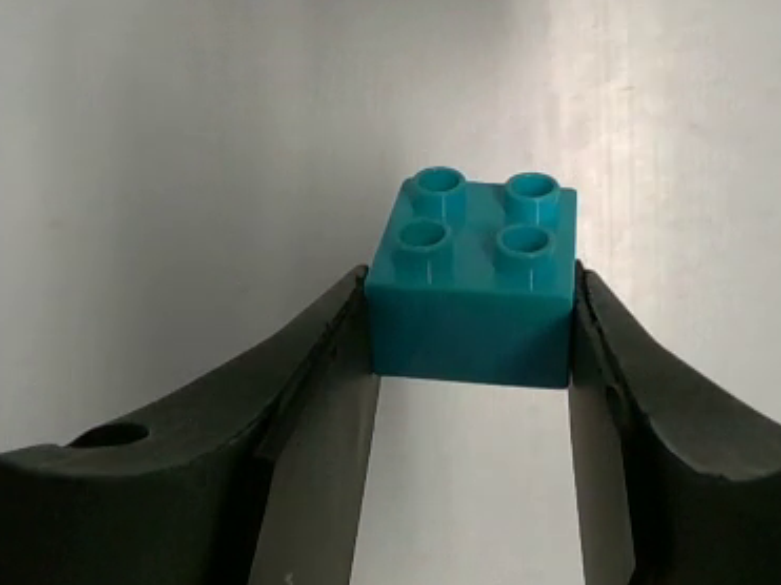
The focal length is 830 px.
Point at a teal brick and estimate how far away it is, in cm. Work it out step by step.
Location: (470, 289)
Endpoints: (368, 267), (574, 283)
Size in the image = √((574 − 368)² + (283 − 267)²) = 207 px
Actual size ≈ 3.1 cm
Distance = focal length × actual size / size in the image = 830 × 3.1 / 207 = 12.4 cm
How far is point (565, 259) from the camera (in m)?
0.13
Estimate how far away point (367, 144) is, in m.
0.28
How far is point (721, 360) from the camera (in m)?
0.30
